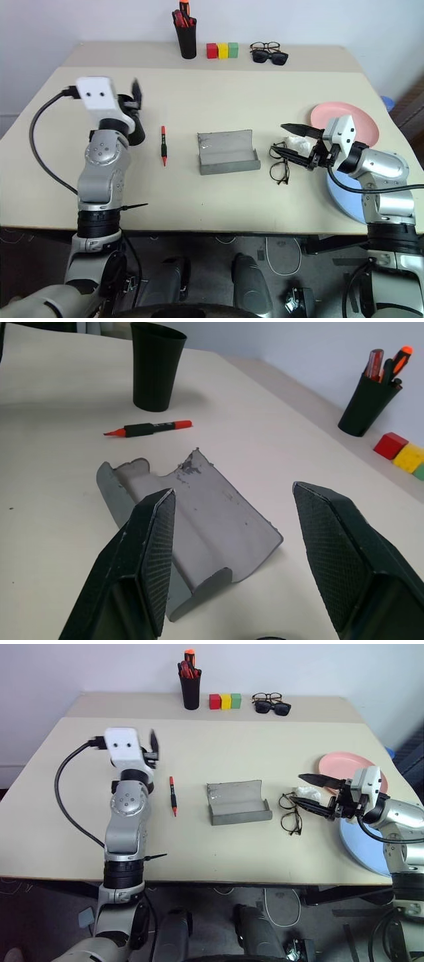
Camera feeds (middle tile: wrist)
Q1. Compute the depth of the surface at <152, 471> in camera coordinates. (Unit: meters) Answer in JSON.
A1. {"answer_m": 0.316}

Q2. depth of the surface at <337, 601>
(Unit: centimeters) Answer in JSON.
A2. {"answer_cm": 7.0}

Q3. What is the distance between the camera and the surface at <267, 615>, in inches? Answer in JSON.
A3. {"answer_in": 8.3}

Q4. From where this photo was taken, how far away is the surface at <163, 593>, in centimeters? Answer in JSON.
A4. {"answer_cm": 7.8}

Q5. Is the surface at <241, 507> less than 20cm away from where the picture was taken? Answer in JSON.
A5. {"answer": false}

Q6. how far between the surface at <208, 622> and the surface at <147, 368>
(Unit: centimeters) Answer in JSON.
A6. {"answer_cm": 34.2}

